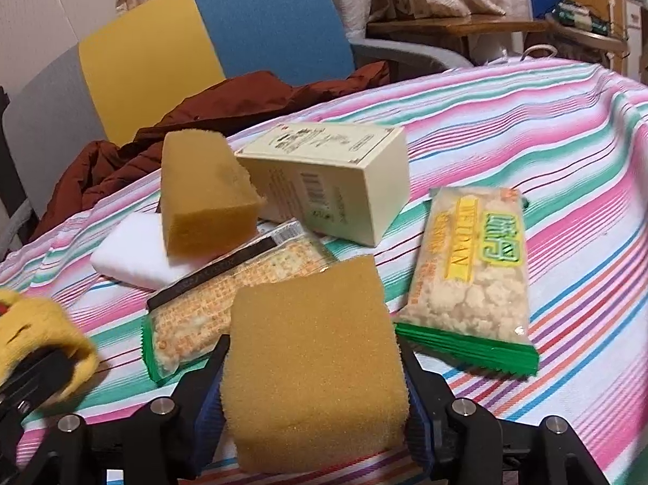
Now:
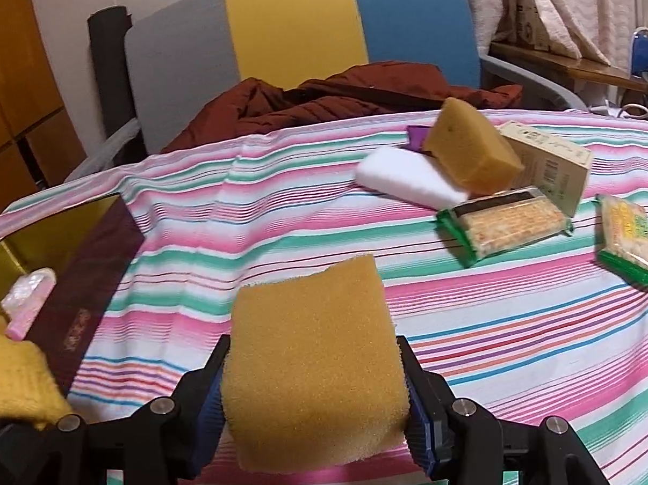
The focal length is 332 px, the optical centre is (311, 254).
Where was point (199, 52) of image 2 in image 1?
[65, 118]
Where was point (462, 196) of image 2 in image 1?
[177, 271]
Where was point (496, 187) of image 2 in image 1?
[222, 244]
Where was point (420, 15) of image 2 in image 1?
[275, 16]
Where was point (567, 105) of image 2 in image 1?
[443, 67]
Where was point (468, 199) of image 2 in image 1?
[187, 272]
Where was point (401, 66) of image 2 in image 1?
[229, 83]
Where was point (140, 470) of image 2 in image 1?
on the gripper
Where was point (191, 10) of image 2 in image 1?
[52, 77]
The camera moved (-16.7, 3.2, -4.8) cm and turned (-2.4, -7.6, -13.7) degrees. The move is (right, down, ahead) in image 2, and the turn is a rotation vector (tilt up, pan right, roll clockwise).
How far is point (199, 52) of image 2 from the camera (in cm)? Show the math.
Match in image 1: (65, 118)
Lens distortion: too large to triangulate
Depth: about 82.3 cm
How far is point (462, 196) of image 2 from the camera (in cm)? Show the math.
Match in image 1: (177, 271)
Lens distortion: too large to triangulate
Depth: about 23.2 cm
